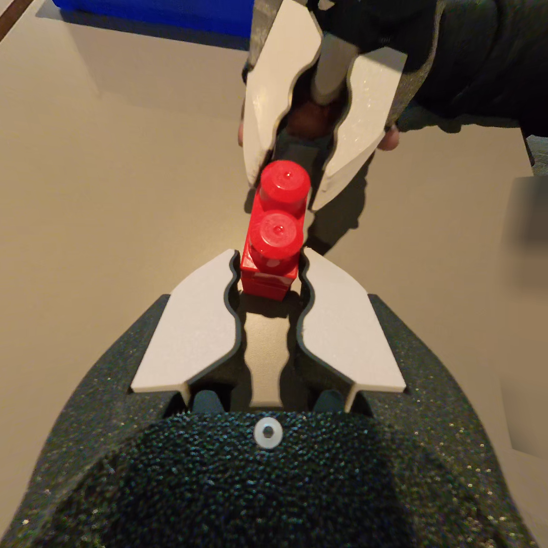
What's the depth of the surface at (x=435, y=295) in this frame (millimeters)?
200
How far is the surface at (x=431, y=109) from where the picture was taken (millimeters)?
264
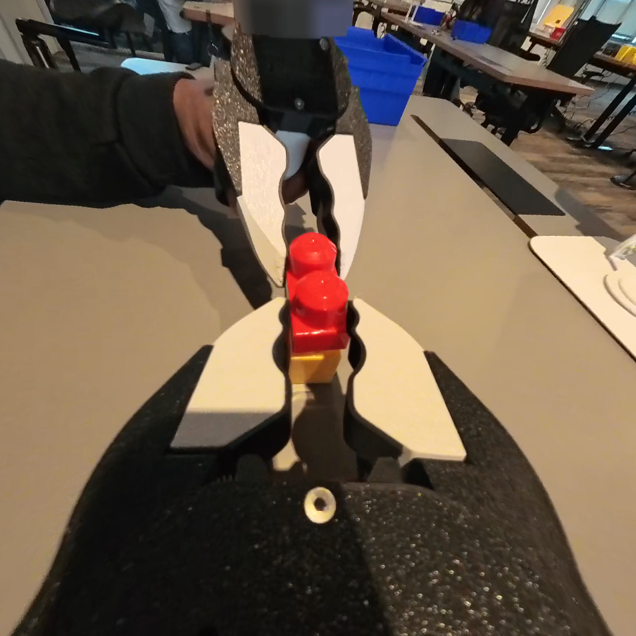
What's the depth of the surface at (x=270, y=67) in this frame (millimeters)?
150
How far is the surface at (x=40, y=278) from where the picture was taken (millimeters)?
208
